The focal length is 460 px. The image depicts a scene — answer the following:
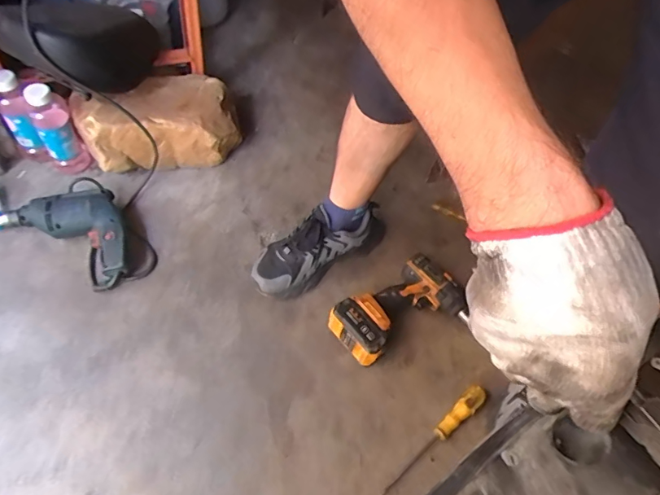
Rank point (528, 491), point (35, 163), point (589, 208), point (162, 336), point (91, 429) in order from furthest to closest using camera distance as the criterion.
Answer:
point (35, 163) → point (162, 336) → point (91, 429) → point (528, 491) → point (589, 208)

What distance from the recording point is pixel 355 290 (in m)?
0.935

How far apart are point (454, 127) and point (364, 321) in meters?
0.591

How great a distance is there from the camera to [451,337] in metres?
0.878

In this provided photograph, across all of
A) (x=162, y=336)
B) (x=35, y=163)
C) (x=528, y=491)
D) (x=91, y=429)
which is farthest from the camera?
(x=35, y=163)

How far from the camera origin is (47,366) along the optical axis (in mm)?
778

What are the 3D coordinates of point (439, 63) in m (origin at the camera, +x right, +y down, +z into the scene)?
(0.056, -0.094, 0.234)

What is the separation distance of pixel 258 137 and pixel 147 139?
300 millimetres

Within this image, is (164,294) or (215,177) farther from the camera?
(215,177)

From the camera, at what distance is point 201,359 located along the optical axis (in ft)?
2.608

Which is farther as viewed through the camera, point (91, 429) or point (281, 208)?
point (281, 208)

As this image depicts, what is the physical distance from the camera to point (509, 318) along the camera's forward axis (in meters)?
0.245

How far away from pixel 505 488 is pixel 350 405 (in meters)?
0.502

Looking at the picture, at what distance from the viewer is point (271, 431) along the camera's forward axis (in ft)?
2.449

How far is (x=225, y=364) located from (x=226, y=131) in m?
0.512

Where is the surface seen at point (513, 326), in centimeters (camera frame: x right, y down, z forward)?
(9.8, 4.2, 24.4)

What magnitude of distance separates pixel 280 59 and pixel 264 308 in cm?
90.3

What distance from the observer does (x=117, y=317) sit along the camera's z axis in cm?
82.9

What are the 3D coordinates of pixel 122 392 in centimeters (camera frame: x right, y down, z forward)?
(-34.7, 24.3, 76.3)

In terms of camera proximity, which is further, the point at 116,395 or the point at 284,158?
the point at 284,158

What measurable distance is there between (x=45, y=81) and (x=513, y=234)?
1.059 m

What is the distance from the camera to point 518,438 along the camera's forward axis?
32.2cm

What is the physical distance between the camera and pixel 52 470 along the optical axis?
2.254ft
